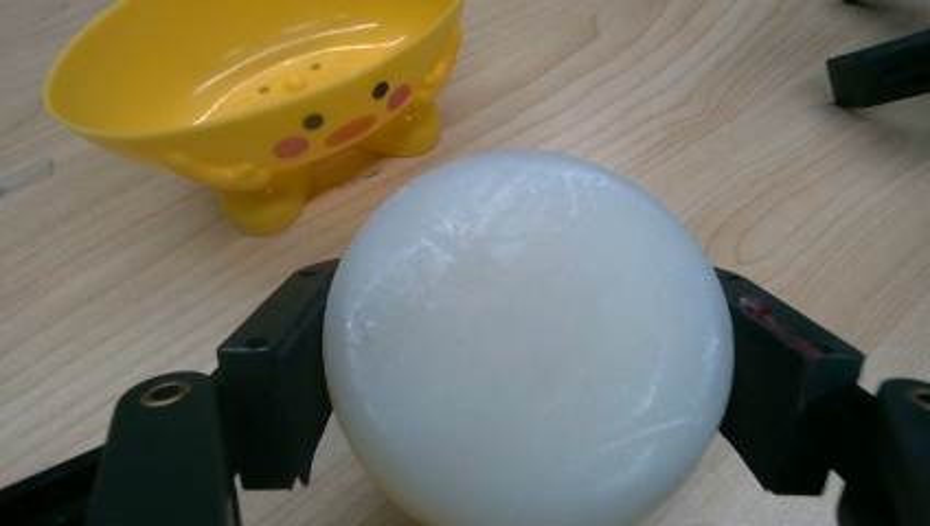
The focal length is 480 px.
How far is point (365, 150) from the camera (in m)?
0.18
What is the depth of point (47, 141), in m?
0.18
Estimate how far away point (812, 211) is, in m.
0.17
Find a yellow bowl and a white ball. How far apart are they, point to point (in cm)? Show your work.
Yellow bowl: at (224, 88), depth ≈ 16.4 cm
White ball: at (527, 336), depth ≈ 6.8 cm
Difference in the image plane ≈ 11.6 cm
Depth difference = 16.4 − 6.8 = 9.6 cm
Straight-line distance = √(difference in the image plane² + depth difference²) = √(11.6² + 9.6²) = 15.1 cm
